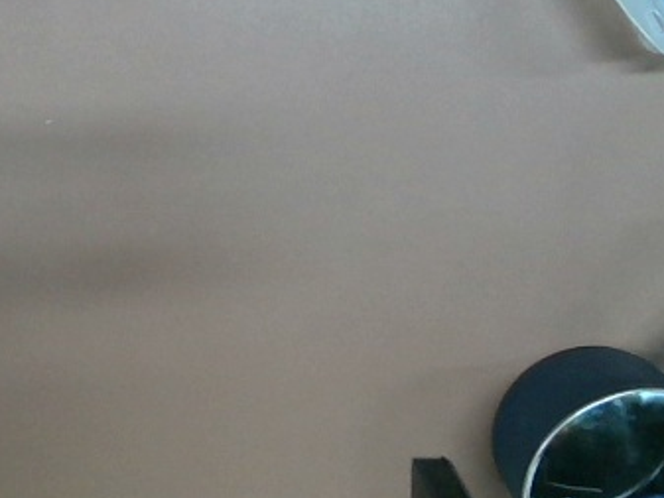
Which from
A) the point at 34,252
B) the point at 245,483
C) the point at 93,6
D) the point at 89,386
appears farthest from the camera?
the point at 245,483

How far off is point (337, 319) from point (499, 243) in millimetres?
143

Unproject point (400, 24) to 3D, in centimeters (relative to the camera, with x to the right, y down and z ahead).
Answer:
(5.1, -16.8, 57.0)

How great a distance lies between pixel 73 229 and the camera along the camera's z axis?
584 mm

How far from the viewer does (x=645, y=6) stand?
21.05 inches

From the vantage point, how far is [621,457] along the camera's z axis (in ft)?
2.125

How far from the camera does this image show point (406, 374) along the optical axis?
657 millimetres

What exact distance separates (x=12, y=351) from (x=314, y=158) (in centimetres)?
29.3

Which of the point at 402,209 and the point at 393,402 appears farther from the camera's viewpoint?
the point at 393,402

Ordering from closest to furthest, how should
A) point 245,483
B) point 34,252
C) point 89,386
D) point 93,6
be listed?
point 93,6 < point 34,252 < point 89,386 < point 245,483

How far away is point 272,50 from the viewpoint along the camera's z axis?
0.563 m

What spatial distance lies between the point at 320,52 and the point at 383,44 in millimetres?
48

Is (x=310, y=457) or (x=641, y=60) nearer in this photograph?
(x=641, y=60)

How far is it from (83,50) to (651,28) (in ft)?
1.327

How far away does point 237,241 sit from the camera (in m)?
0.604

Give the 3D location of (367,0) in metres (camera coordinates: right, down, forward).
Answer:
(0.026, -0.185, 0.561)

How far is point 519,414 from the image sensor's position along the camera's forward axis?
2.108ft

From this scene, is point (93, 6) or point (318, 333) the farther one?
point (318, 333)

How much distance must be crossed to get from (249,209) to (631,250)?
12.23 inches

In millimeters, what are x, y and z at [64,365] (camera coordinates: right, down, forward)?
(-221, 96, 617)

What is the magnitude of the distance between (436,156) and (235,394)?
256 mm

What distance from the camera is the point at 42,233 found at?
58.2 centimetres

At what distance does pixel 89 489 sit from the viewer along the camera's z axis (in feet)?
2.146
